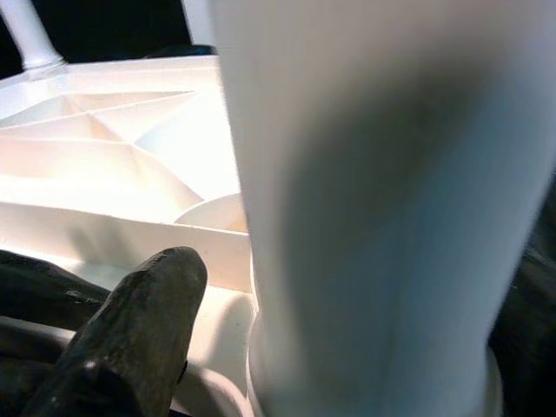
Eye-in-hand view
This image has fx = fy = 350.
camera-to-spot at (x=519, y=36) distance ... 4.6 cm
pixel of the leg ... (x=374, y=200)
